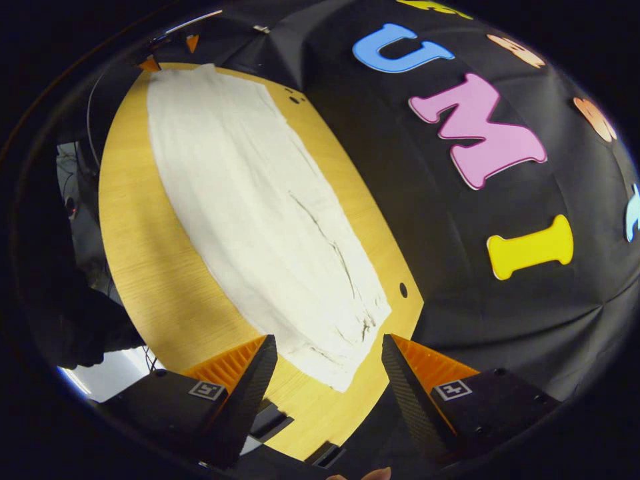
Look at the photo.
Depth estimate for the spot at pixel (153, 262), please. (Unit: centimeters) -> ~17.7 centimeters
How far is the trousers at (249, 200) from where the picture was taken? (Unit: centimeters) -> ~30.6 centimeters
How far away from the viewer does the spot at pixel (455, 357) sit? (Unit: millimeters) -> ~596 millimeters
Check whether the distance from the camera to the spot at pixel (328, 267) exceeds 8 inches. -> yes
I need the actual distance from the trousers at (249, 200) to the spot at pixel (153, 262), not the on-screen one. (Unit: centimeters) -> ~17.5 centimeters
